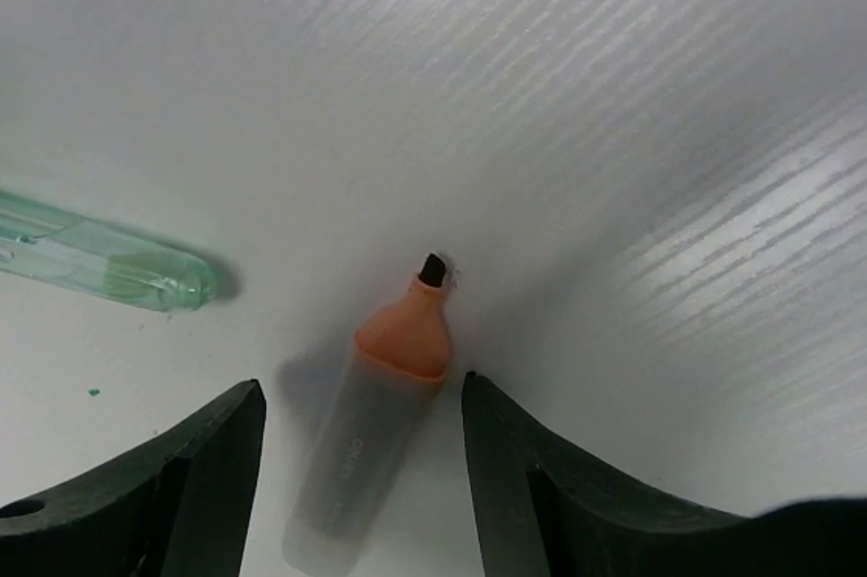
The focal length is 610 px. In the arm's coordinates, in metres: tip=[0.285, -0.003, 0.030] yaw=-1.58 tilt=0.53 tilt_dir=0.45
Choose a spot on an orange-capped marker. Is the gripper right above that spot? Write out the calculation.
Orange-capped marker: at (400, 362)
Spot straight below the gripper: (366, 384)
Offset right in the image ≈ 0.008 m
Offset up in the image ≈ 0.007 m
Image right, in the arm's axes = (cos(yaw), sin(yaw)) = (cos(-1.58), sin(-1.58)) = (-0.009, -1.000)
Image up, in the arm's axes = (-sin(yaw), cos(yaw)) = (1.000, -0.009)
Move = offset right · image right + offset up · image up = 0.008 · (-0.009, -1.000) + 0.007 · (1.000, -0.009) = (0.007, -0.008) m
Target = tip + move = (0.285, -0.003) + (0.007, -0.008) = (0.292, -0.011) m
Distance to move = √(0.007² + (-0.008)²) = 0.011 m
Lined up (within 0.02 m)? 0.011 < 0.02, so yes
